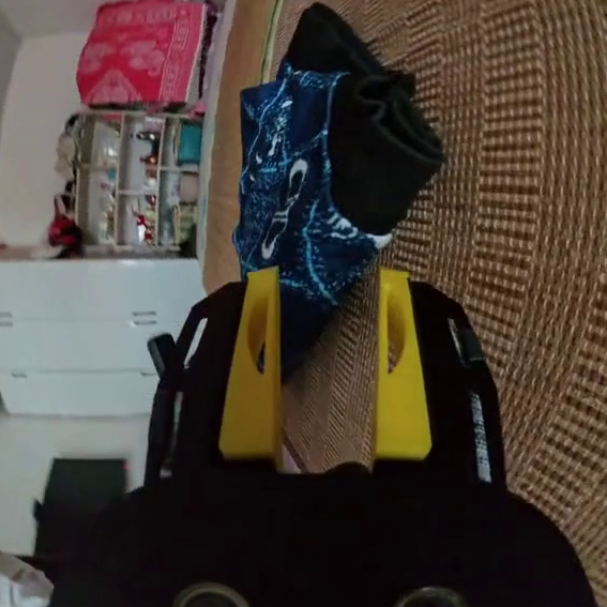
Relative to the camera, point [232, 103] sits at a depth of 73 centimetres.
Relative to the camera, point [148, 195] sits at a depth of 228 centimetres.
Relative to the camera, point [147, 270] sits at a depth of 208 centimetres.
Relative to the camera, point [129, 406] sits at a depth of 230 centimetres.
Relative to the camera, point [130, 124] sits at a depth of 202 centimetres.
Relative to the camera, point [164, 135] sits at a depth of 214 centimetres.
